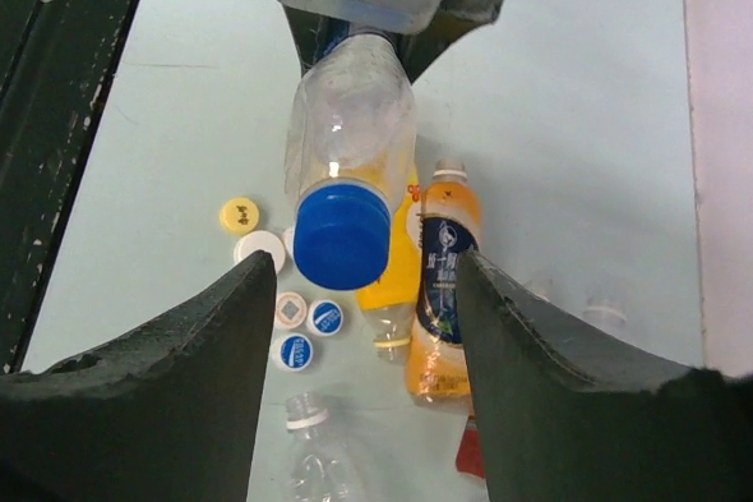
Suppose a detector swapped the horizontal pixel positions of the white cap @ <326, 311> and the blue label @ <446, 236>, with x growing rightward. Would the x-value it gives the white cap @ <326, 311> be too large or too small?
Too large.
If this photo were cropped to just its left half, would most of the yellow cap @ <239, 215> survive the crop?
Yes.
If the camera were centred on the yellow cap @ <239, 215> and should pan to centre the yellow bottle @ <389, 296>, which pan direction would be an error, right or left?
Left.
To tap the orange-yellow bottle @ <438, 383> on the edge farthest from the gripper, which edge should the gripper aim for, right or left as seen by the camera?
Right.
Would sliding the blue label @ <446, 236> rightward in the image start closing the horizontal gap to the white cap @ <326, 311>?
No.
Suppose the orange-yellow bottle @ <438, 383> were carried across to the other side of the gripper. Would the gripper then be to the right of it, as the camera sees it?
Yes.
